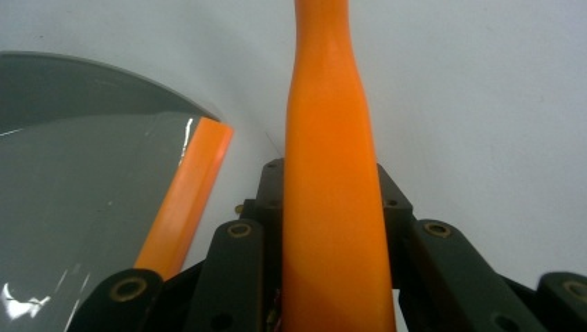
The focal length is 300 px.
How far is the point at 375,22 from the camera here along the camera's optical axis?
17.8 centimetres

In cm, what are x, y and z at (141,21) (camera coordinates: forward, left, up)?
(18.5, 9.4, 8.9)

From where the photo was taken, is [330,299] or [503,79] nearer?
[330,299]

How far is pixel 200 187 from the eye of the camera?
0.139 meters

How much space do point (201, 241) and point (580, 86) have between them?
0.679 feet

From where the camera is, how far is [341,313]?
6.2cm

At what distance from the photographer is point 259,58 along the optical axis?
0.170 metres

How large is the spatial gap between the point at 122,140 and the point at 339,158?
0.416ft

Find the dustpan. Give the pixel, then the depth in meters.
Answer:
[75, 181], 0.146 meters

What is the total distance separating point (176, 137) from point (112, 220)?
0.049m

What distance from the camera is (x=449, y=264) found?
6.0 cm

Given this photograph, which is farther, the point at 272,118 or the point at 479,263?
the point at 272,118

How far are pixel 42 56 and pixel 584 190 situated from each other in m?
0.294

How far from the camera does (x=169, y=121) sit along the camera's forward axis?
157 millimetres

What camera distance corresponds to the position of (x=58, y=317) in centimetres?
12.3

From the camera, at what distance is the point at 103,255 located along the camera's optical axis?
0.433 feet

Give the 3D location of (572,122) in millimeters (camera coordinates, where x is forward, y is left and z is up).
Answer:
(149, -140, 22)

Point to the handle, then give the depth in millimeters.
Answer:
(332, 172), 75 millimeters

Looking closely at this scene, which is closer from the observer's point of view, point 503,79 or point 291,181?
point 291,181
